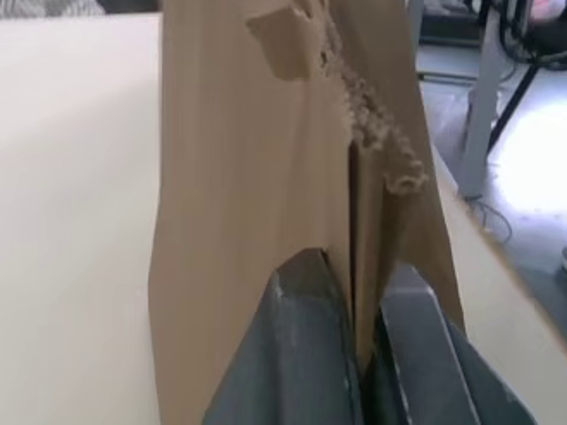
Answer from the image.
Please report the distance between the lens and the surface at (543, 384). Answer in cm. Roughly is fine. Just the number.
28
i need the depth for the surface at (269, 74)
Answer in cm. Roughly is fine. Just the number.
10
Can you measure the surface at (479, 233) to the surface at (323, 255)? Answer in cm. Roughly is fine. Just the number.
32
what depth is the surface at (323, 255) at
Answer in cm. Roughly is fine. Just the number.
8
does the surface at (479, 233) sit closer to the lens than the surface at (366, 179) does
no
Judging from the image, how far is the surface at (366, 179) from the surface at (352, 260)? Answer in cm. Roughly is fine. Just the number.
1
